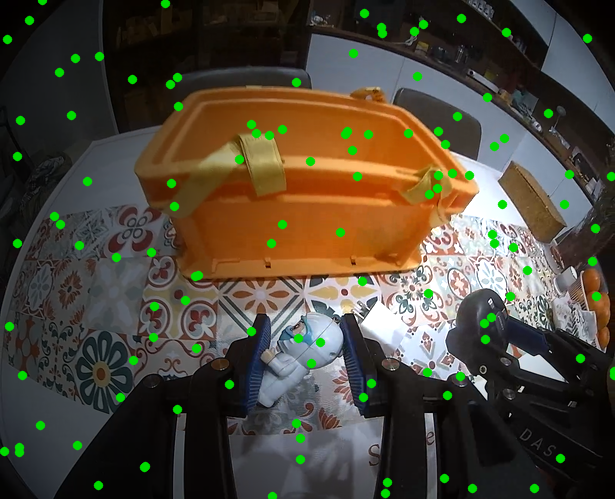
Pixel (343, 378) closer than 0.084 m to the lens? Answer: No.
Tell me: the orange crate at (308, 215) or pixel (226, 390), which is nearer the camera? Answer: Pixel (226, 390).
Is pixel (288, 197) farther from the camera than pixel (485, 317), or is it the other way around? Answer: Pixel (288, 197).
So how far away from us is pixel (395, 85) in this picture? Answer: 0.738 m.
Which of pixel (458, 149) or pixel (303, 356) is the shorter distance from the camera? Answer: Pixel (303, 356).
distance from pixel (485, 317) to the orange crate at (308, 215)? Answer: 0.152 m.
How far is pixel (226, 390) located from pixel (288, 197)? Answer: 0.130 m.
